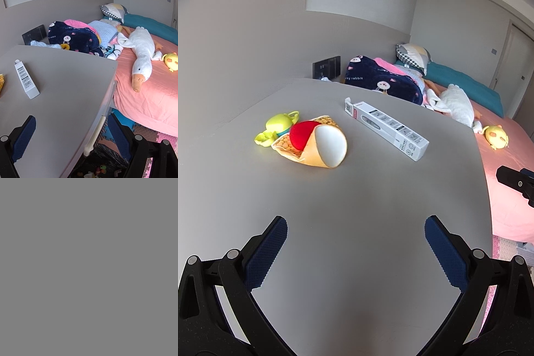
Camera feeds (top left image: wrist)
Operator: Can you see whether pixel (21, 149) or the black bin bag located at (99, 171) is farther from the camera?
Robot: black bin bag located at (99, 171)
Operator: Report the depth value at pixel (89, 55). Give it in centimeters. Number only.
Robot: 32
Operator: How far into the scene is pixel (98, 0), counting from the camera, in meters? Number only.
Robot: 1.15
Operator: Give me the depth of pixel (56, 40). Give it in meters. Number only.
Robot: 0.53
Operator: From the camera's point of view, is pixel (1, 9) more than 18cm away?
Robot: yes
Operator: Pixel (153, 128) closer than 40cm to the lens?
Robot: no
